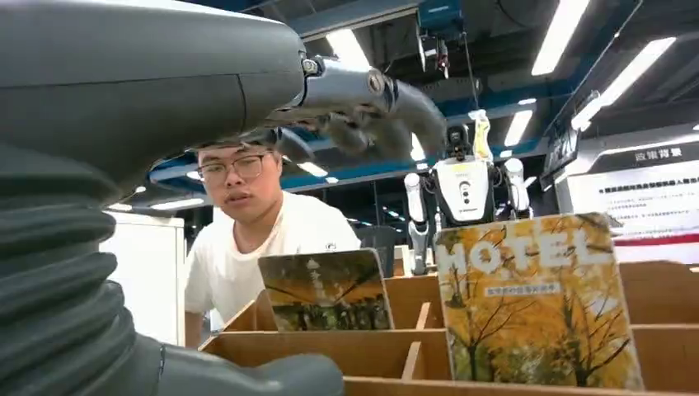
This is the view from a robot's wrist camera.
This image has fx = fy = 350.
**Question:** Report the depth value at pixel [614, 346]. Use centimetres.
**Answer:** Close to 9.3 cm.

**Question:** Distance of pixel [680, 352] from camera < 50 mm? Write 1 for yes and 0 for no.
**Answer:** 0

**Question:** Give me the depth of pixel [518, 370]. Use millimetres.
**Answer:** Depth: 103 mm.

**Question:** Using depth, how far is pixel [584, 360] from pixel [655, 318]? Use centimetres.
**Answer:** Just about 3.8 cm.

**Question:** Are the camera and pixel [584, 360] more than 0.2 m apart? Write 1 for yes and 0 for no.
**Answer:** 0

